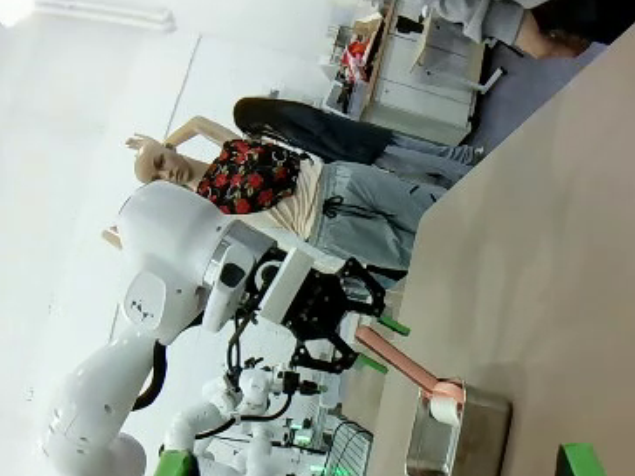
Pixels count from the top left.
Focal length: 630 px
the point at 391,54 depth (from camera)	4.16 m
depth reading for the point at 131,77	4.45 m
farther object (the point at 321,96 | the point at 389,386)	the point at 321,96
